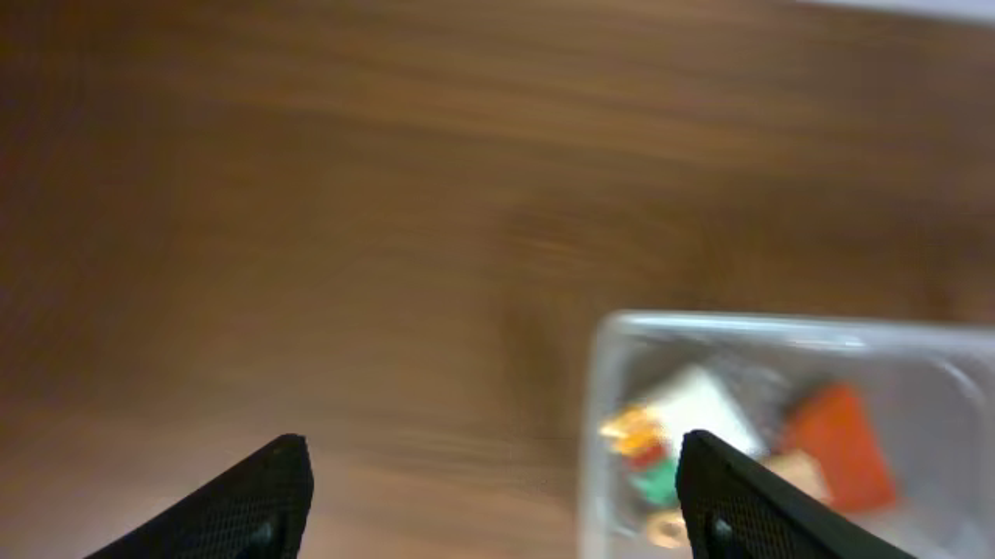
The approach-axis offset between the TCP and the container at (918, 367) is 24 centimeters.
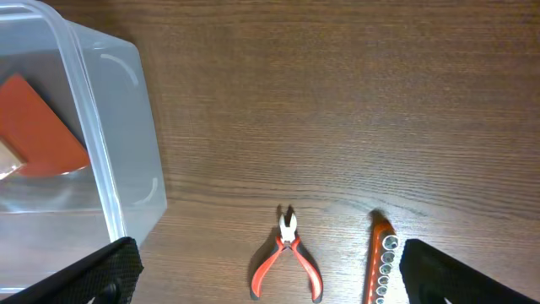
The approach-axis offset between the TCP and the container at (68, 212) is 17 centimeters.
